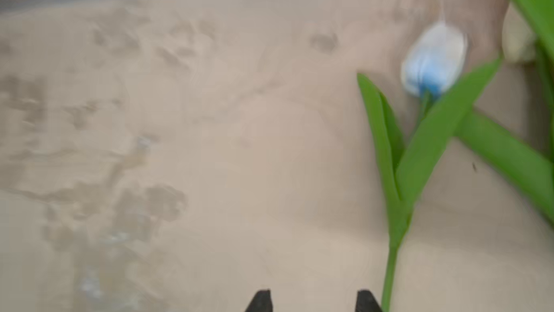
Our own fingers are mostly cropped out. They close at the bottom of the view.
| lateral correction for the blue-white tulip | right |
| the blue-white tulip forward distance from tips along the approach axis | 0.100 metres |
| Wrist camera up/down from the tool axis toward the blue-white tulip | up |
